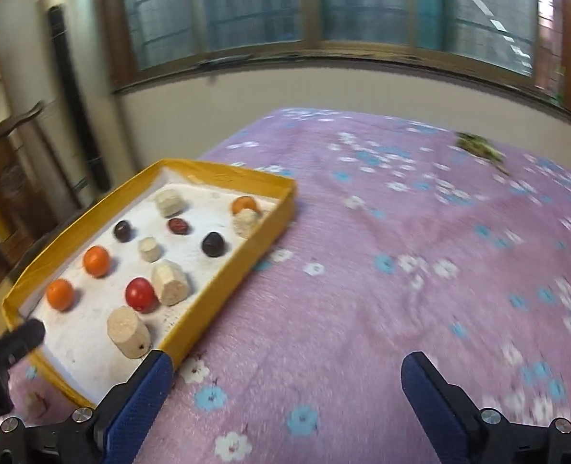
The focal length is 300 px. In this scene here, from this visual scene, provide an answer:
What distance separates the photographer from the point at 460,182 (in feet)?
1.313

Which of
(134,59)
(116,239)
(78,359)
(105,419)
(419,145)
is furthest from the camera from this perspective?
(134,59)

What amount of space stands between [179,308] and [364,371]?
0.542 ft

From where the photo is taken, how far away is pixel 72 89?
122.8 cm

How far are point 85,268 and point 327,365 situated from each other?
26.3 cm

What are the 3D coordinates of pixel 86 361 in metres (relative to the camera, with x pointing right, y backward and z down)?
(-0.178, -0.198, 0.108)

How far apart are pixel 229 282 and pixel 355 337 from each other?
110 mm

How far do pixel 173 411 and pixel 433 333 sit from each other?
210 mm

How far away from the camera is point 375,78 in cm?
113.7

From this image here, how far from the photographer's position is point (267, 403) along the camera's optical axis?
17.7cm

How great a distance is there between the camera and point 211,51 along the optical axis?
147.3cm

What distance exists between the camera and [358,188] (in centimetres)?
39.3

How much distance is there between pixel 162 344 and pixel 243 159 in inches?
14.87

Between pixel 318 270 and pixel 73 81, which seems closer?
pixel 318 270

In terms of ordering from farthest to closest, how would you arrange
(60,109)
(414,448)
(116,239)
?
(60,109) → (116,239) → (414,448)

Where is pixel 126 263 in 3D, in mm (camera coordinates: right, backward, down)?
(-178, -295, 31)

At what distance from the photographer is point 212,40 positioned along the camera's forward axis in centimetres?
144.9

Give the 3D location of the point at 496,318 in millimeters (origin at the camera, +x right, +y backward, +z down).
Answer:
(191, -208, 71)

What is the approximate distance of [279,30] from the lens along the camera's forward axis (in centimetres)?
133.5

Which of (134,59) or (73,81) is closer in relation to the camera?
(73,81)

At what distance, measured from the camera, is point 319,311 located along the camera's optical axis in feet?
0.779

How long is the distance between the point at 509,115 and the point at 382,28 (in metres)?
0.697

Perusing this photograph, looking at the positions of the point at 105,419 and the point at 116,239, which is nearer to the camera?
the point at 105,419
